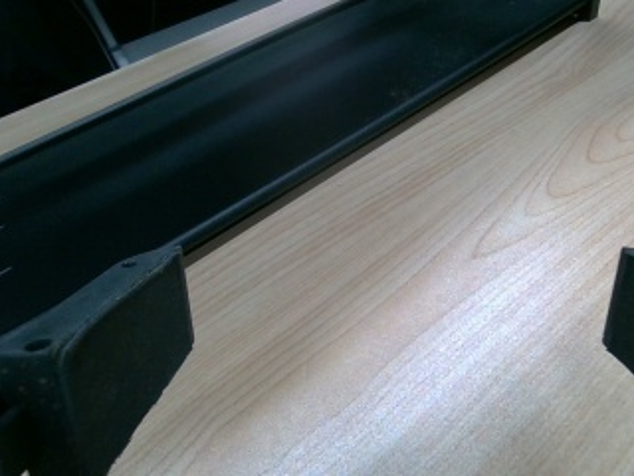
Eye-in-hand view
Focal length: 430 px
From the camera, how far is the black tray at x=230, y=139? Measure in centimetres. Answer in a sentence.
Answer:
Along the camera's viewing axis, the black tray at x=230, y=139 is 34.5 centimeters out.
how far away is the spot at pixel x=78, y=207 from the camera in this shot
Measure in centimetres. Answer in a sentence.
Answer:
The estimated depth of the spot at pixel x=78, y=207 from the camera is 32.5 centimeters.
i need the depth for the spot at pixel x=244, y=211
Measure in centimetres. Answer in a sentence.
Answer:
The estimated depth of the spot at pixel x=244, y=211 from the camera is 28.4 centimeters.
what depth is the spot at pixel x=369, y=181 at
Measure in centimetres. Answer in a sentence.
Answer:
The camera is separated from the spot at pixel x=369, y=181 by 29.2 centimeters.
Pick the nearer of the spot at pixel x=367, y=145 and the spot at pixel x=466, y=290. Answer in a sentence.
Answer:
The nearer to the camera, of the spot at pixel x=367, y=145 and the spot at pixel x=466, y=290, is the spot at pixel x=466, y=290.
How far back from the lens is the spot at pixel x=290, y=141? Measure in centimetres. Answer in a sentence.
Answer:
The spot at pixel x=290, y=141 is at a depth of 32.4 centimeters.
